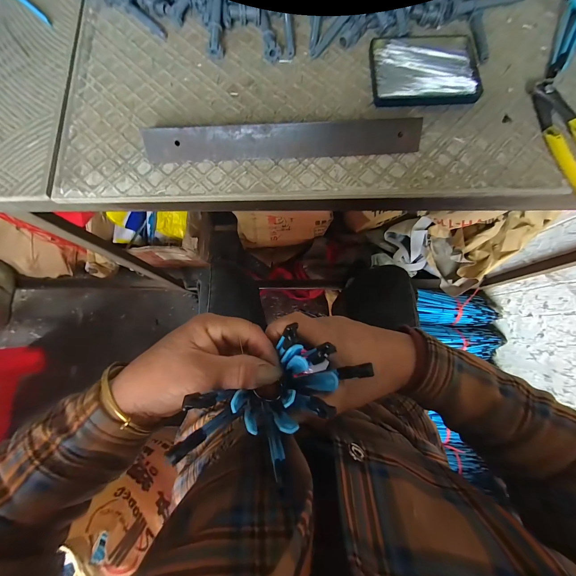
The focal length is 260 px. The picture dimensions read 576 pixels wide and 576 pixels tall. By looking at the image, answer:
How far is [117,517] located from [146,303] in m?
0.77

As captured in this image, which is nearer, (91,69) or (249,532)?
(249,532)

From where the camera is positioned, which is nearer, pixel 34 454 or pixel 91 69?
pixel 34 454

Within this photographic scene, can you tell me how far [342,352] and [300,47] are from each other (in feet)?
1.29

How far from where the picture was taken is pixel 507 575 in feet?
0.45

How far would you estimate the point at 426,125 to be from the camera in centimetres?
32.3

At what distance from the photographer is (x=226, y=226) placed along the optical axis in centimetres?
107.9

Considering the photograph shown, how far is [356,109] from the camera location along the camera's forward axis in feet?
1.08

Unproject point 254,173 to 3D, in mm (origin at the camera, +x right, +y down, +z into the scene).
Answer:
(-40, -135, 312)

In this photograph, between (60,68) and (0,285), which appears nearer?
(60,68)

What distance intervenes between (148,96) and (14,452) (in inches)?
15.15

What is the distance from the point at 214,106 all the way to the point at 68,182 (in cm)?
19.5

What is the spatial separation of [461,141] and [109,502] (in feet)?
2.35

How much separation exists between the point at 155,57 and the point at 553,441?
0.58 meters

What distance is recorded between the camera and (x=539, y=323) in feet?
2.42

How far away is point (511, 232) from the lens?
721 mm

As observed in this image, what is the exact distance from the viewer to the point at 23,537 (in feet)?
0.60

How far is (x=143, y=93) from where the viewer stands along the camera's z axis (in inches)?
13.10

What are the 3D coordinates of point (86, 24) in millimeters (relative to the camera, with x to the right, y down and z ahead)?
(-268, -351, 352)

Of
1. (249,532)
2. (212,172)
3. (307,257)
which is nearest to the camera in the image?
(249,532)

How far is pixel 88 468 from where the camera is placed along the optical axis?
0.19 metres

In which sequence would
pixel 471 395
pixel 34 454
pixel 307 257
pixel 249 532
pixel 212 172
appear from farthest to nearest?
1. pixel 307 257
2. pixel 212 172
3. pixel 471 395
4. pixel 34 454
5. pixel 249 532

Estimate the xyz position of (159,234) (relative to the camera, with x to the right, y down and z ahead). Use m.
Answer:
(-0.434, -0.181, 0.891)
